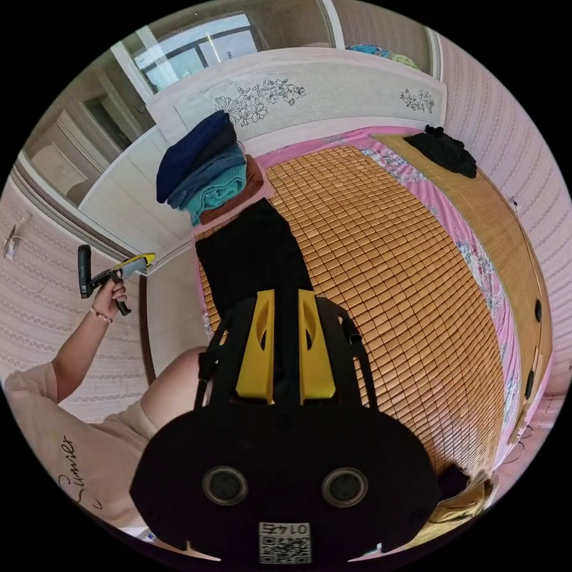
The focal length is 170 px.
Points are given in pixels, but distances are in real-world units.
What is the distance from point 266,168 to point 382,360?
2.829ft

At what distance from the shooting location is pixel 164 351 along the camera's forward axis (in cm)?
110.4

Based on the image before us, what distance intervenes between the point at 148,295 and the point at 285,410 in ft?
6.059

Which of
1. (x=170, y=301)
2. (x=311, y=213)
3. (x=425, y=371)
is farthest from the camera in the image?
(x=170, y=301)

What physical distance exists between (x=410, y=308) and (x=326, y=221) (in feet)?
1.207

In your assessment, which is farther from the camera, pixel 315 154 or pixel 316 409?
pixel 315 154

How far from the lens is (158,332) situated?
1165 millimetres

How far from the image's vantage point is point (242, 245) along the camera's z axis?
0.520 metres

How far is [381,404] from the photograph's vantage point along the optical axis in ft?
1.088

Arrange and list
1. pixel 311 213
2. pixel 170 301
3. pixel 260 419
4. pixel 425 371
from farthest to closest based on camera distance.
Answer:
pixel 170 301
pixel 311 213
pixel 425 371
pixel 260 419

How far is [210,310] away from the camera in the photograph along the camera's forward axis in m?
0.480

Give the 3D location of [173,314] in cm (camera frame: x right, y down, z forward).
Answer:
(-93.5, 19.1, 118.1)

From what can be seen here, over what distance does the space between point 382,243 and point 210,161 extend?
22.65 inches

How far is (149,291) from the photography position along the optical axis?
1308 mm

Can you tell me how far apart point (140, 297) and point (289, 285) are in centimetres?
164.4

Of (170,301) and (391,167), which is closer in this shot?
(391,167)

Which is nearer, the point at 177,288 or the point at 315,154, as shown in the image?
the point at 315,154

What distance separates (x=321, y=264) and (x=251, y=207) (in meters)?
0.339

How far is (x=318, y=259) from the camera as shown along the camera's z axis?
0.467 metres

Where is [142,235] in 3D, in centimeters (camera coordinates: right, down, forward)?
(-117.4, -45.8, 99.7)

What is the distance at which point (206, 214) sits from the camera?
0.494m

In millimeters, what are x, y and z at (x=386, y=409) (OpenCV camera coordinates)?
(261, 307, 325)

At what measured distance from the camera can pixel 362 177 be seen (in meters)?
0.539
